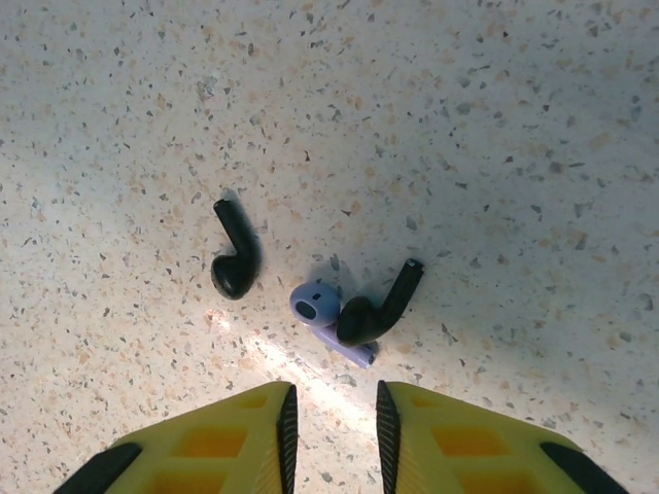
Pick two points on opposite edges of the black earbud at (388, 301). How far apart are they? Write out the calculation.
Real span ≈ 3.0 cm
Opposite edges: (337, 338), (419, 280)
Span in the image = √((419 − 337)² + (338 − 280)²) = 100 px
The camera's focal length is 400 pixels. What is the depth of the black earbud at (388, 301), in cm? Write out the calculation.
Depth = focal length × real span / span in the image = 400 × 3.0 / 100 = 12.0 cm
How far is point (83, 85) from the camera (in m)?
0.149
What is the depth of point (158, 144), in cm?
14.2
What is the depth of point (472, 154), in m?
0.112
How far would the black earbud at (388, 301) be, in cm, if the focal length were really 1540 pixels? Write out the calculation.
Depth = focal length × real span / span in the image = 1540 × 3.0 / 100 = 46.2 cm
